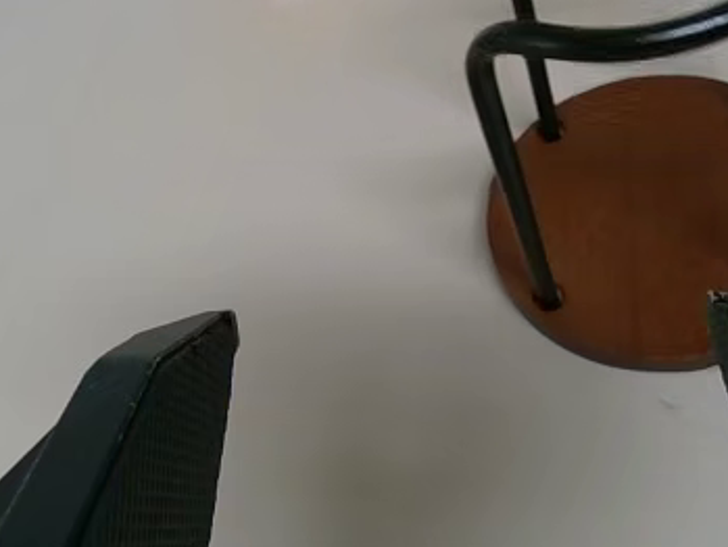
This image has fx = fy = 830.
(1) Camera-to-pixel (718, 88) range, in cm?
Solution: 25.5 cm
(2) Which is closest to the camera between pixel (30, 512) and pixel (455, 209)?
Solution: pixel (30, 512)
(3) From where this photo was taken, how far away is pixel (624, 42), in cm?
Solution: 13.2 cm
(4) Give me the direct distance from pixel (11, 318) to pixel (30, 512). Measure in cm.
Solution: 26.6 cm
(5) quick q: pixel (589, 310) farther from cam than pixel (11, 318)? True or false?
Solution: false
